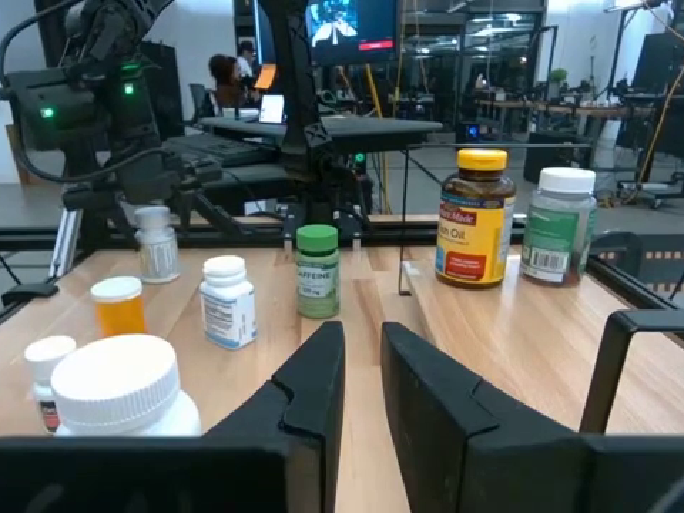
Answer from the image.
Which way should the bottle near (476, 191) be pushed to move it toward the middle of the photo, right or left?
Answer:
left
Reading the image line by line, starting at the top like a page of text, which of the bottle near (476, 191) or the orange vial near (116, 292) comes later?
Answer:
the orange vial
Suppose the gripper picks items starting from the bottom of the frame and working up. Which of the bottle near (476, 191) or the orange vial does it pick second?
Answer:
the bottle
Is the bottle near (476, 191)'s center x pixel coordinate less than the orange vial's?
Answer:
no
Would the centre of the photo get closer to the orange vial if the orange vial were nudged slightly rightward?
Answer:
yes
